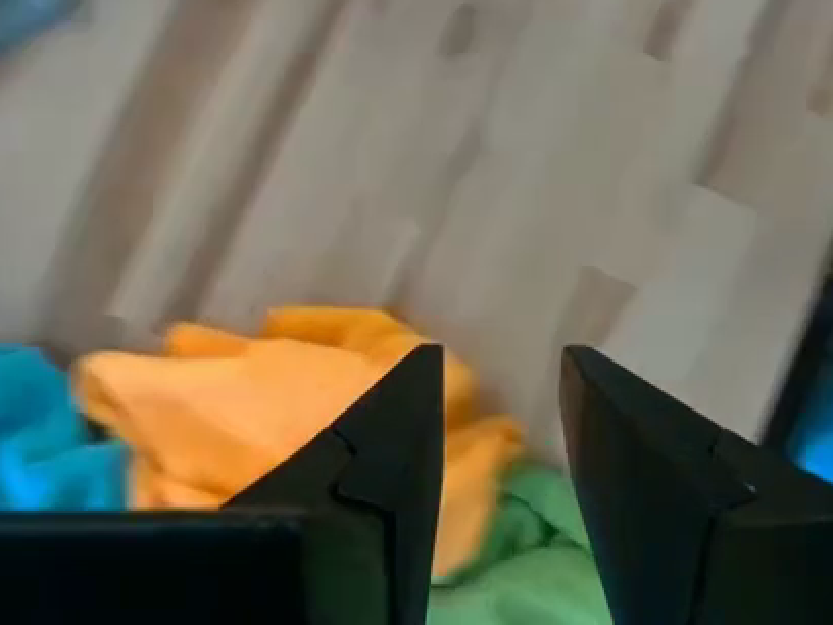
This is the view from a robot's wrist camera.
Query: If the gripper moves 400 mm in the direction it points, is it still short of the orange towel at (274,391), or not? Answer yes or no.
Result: no
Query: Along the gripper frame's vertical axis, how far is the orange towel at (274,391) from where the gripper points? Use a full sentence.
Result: For the arm to point straight at the orange towel at (274,391), its up/down shift in the gripper's own frame is 104 mm down.
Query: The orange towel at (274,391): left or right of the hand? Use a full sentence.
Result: To reach the orange towel at (274,391), the hand has to go left.
